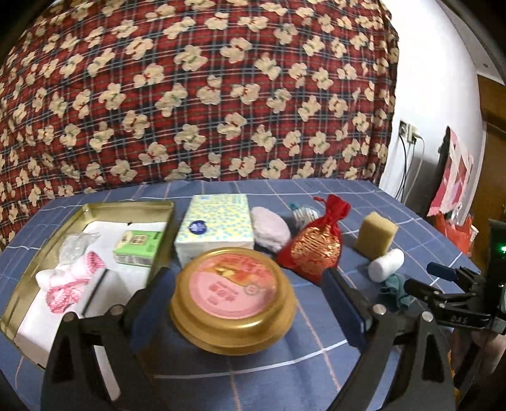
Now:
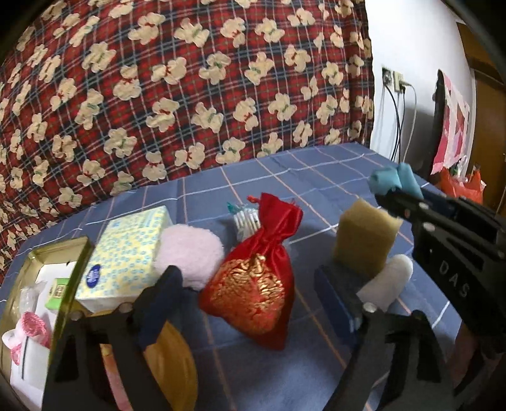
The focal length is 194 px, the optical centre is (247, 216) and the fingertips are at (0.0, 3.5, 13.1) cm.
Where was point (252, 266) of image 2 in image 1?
[324, 230]
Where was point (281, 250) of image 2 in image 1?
[337, 226]
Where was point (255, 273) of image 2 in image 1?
[326, 234]
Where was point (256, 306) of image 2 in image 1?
[324, 253]
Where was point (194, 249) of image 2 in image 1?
[277, 222]
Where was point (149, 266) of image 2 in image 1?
[251, 226]
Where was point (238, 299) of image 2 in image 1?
[315, 249]
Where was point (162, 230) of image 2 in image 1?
[250, 208]
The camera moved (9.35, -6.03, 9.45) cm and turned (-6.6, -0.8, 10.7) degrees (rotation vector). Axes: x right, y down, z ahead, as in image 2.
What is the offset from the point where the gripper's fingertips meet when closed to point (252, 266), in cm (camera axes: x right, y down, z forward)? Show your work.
In image 1: (324, 230)
Lens distortion: too large to triangulate
Estimated depth ≈ 12.9 cm
Right of the camera = (x − centre x) × depth ÷ focal length = (252 − 247) × 12.9 ÷ 194 = 0.3 cm
Down from the camera = (y − centre y) × depth ÷ focal length = (266 − 216) × 12.9 ÷ 194 = 3.3 cm
Offset = (right, down, depth) − fingertips = (0.3, 3.3, 12.9) − (0.0, 3.5, 13.1) = (0.3, -0.2, -0.2) cm
Between the fingers? yes
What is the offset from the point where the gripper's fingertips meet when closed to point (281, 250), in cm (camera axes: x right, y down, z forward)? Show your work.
In image 1: (337, 226)
Lens distortion: small
With the camera's turn undone = (337, 226) rotated by (6.6, 0.8, -10.7) degrees = (339, 186)
Shift in y = 186 − 250 = -64 px
Pixels from centre = 186 − 216 = -30 px
Depth = (focal length × move down − pixels from centre × move ahead) ÷ shift = (194 × (-6.03) − (-30) × 9.45) ÷ (-64) = (-1169.82 − (-283.5)) ÷ (-64) = -886.32 ÷ (-64) = 13.8 cm
Right of the camera = (x − centre x) × depth ÷ focal length = (281 − 247) × 13.8 ÷ 194 = 2.4 cm
Down from the camera = (y − centre y) × depth ÷ focal length = (250 − 216) × 13.8 ÷ 194 = 2.4 cm
Offset = (right, down, depth) − fingertips = (2.4, 2.4, 13.8) − (0.0, 3.5, 13.1) = (2.4, -1.1, 0.7) cm
Between the fingers? maybe
